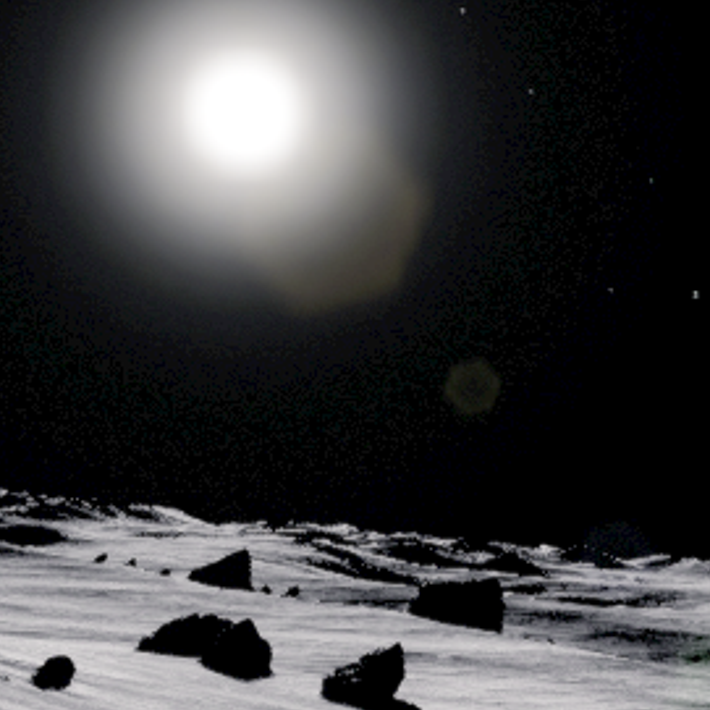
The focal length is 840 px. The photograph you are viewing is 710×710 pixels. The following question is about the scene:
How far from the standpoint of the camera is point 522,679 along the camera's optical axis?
130 feet

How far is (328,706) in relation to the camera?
25.8 m

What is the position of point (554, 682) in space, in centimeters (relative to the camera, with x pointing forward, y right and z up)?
(3932, 999, -1671)

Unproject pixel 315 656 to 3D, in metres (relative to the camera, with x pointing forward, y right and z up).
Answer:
(48.22, -2.01, -17.83)

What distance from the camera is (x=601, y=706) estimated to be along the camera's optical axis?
32404 millimetres

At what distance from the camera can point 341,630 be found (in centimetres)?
7155

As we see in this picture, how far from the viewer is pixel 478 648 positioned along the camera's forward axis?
5796cm

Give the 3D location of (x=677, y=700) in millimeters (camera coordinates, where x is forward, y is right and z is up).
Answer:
(35807, 15197, -16591)

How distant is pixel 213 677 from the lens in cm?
2913

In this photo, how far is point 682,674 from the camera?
5119 centimetres

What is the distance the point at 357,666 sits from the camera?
2966 centimetres

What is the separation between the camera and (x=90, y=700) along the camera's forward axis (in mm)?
16819
